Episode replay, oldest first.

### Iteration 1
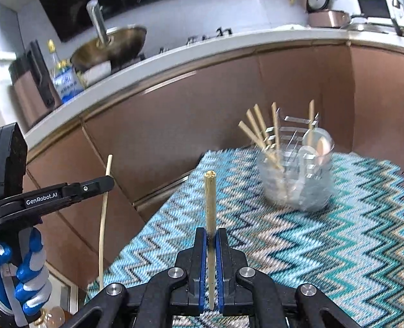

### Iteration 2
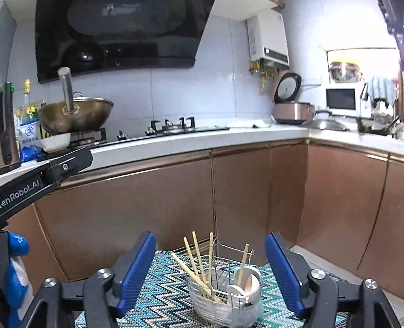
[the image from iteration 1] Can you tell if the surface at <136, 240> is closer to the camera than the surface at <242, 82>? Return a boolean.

true

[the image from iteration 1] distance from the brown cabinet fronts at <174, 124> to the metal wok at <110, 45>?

around 37.7 centimeters

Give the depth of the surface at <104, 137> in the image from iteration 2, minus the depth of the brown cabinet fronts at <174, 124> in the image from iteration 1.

17.5 centimeters

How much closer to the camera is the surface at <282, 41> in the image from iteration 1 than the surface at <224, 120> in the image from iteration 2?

77.9 centimeters

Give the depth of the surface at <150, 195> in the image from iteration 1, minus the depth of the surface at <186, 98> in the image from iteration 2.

-53.3 centimeters

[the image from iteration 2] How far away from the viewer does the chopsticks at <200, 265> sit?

around 34.5 centimeters

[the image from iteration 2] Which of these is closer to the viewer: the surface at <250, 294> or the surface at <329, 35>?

the surface at <250, 294>

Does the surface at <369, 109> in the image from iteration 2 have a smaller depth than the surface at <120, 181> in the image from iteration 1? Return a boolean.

false

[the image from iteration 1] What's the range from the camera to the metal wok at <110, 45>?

around 52.9 centimeters

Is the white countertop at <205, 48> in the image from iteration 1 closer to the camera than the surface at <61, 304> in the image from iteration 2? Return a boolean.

false

